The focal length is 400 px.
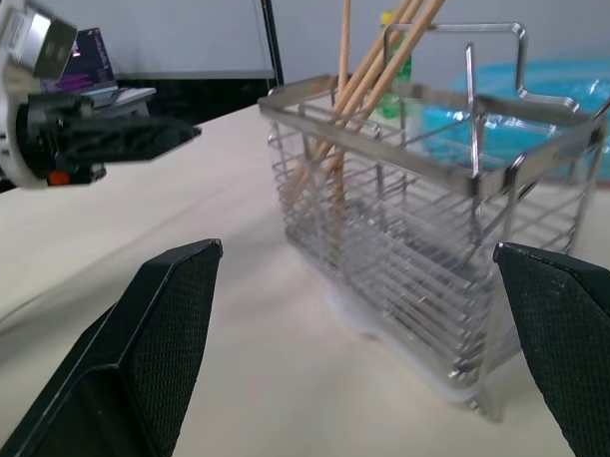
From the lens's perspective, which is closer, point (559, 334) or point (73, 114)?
point (559, 334)

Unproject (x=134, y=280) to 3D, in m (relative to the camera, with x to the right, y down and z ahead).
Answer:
(-0.031, 0.010, 0.071)

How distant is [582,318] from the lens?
0.224 ft

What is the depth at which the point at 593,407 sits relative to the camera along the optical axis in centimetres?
6.6

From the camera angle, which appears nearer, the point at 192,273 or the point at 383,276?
the point at 192,273

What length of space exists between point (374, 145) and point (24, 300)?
368 mm

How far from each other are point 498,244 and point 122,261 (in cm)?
38.4

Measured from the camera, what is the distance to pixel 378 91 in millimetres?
249

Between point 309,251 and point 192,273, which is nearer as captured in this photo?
point 192,273

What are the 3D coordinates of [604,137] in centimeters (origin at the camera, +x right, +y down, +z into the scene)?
(13.9, -4.2, 18.3)

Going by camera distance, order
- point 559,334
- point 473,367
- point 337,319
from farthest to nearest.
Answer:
point 337,319
point 473,367
point 559,334

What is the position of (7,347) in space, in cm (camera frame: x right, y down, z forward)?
(-24.5, 9.8, 31.5)

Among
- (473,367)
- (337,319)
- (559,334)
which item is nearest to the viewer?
(559,334)

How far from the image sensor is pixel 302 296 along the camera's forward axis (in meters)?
0.32

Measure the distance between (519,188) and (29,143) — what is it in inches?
11.20

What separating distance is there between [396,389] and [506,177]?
0.15 meters

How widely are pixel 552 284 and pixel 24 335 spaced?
1.265ft

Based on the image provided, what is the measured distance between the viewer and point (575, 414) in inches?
2.75

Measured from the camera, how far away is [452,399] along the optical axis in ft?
0.73

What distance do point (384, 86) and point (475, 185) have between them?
129 mm

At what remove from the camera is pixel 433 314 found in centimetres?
22.0

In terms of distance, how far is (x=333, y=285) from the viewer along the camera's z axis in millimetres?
313

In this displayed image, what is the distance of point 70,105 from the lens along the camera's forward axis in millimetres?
261
